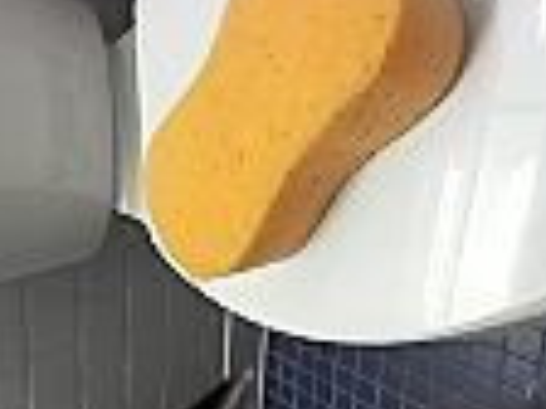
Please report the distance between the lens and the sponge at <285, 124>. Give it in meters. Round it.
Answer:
Roughly 0.22 meters
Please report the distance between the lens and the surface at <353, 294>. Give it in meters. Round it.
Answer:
Roughly 0.28 meters
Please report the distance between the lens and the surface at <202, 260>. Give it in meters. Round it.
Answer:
Roughly 0.28 meters
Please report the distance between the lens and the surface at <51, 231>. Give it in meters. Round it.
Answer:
Roughly 0.52 meters
